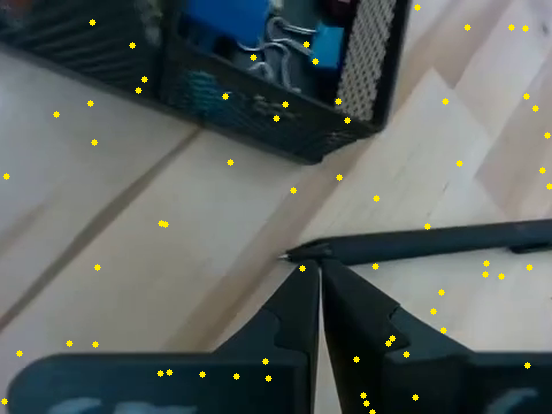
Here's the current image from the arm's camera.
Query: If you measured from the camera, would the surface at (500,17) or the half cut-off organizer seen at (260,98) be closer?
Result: the half cut-off organizer seen at (260,98)
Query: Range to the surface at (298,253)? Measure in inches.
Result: 4.7 inches
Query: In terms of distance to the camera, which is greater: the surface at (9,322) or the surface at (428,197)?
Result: the surface at (428,197)
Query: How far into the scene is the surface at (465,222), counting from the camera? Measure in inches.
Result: 5.9 inches
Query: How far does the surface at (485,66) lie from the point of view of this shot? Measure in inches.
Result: 6.4 inches
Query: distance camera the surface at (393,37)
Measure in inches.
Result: 3.9 inches
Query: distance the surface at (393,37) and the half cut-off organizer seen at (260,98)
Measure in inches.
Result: 1.6 inches
